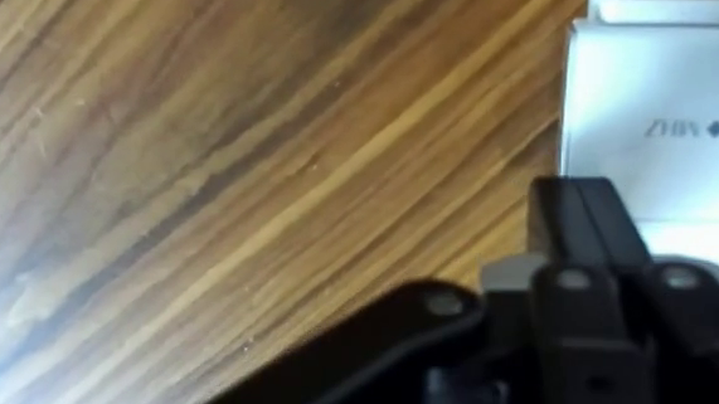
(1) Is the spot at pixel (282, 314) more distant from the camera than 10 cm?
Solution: Yes
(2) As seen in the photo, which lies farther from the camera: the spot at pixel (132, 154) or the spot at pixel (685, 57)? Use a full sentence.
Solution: Depth comparison of the spot at pixel (132, 154) and the spot at pixel (685, 57): the farther is the spot at pixel (132, 154).
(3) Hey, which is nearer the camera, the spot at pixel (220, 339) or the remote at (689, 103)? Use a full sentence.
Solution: Of the two, the spot at pixel (220, 339) and the remote at (689, 103), the one nearest the camera is the remote at (689, 103).
